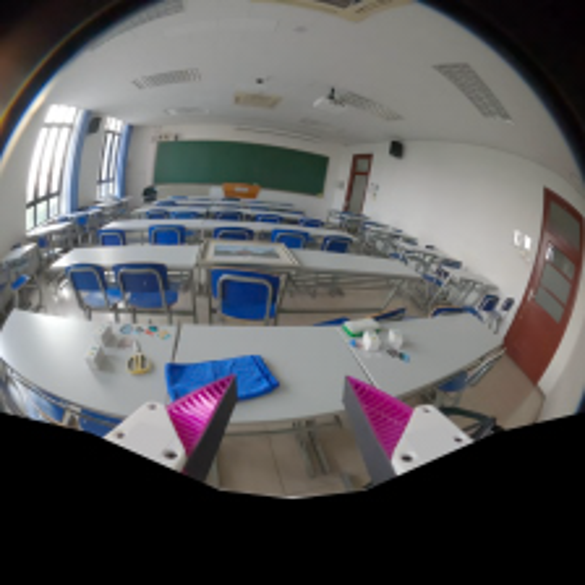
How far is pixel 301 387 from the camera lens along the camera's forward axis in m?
0.612

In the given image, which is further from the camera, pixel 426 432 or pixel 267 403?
pixel 267 403

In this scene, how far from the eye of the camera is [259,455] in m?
1.012

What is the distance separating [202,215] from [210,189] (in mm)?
4260

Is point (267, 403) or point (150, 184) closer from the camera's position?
point (267, 403)

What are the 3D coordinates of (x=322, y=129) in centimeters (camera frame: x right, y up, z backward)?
(85.2, 466.5, -530.9)

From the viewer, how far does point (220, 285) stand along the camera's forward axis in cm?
121.9

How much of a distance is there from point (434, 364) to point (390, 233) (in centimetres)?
459.3

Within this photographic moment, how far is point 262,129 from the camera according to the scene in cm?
589.5

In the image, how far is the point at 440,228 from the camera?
151.03 inches

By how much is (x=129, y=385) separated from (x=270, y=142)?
7.674m

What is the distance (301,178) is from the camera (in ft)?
23.494

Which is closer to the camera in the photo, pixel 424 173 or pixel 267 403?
pixel 267 403

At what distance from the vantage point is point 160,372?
1.795ft

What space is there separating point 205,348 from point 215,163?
7.059 metres

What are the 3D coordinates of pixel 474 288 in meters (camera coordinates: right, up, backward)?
(2.753, 0.046, -2.649)

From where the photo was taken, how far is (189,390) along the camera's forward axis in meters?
0.501

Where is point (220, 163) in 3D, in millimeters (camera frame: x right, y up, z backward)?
(-2239, 3984, -6035)

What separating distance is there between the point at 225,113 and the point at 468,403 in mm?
7165

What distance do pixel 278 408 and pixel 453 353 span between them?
0.851 meters

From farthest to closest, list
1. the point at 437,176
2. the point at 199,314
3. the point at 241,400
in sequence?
the point at 437,176 → the point at 199,314 → the point at 241,400

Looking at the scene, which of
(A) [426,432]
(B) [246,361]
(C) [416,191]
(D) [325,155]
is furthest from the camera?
(D) [325,155]

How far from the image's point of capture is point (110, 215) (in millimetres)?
3668
